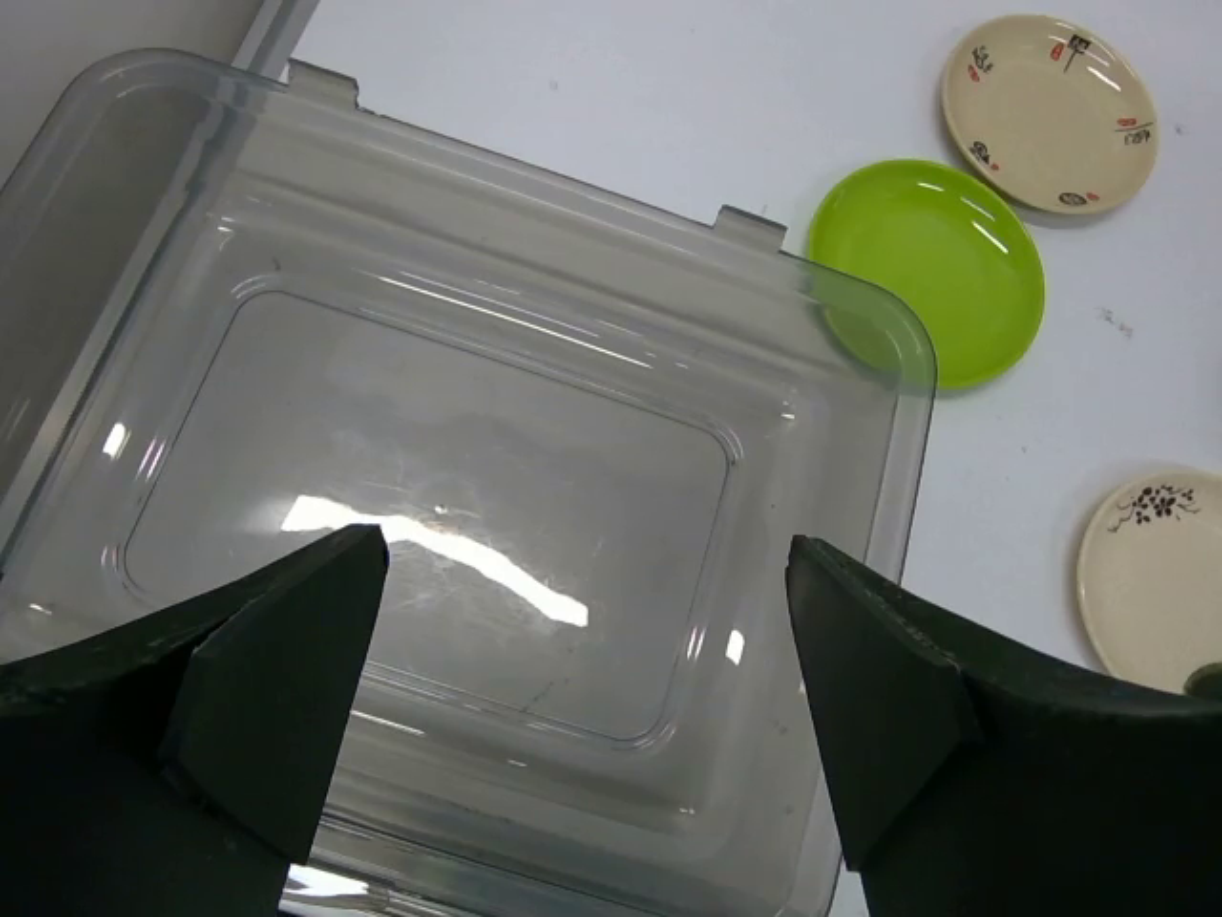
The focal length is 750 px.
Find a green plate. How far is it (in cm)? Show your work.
Position in the image: (913, 228)
Edges: (851, 174), (1026, 347)
Size in pixels = √((1026 - 851)² + (347 - 174)²) = 246 px
Real size ≈ 15.0 cm
Distance = focal length · real size / size in pixels = 750 · 15.0 / 246 = 45.7 cm
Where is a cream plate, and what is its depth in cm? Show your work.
Position in the image: (1051, 113)
Edges: (970, 33), (1131, 194)
Size in pixels = √((1131 - 970)² + (194 - 33)²) = 228 px
Real size ≈ 15.2 cm
Distance = focal length · real size / size in pixels = 750 · 15.2 / 228 = 50.0 cm
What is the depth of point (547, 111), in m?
0.46
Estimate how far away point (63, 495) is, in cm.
37.5
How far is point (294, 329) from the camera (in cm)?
41.0
